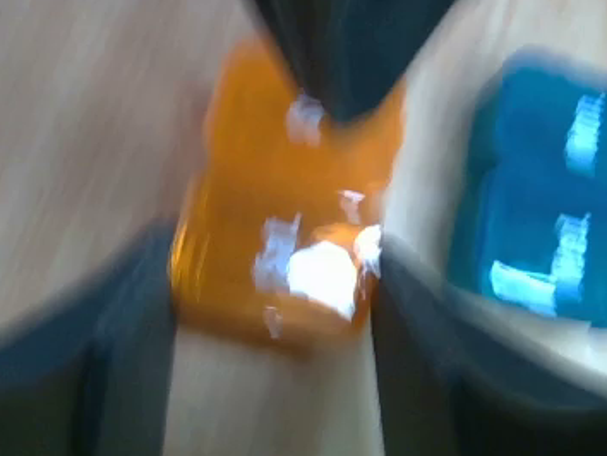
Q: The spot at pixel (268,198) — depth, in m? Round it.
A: That's 0.13 meters.
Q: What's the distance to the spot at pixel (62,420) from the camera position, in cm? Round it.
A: It's about 7 centimeters away.
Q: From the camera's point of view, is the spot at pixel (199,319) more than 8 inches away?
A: no
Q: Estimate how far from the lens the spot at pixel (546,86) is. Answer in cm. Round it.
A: Looks like 15 centimeters.
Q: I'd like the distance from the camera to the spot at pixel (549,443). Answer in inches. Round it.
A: Somewhere near 2 inches.
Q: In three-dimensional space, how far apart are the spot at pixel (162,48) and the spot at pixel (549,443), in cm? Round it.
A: The distance is about 14 centimeters.
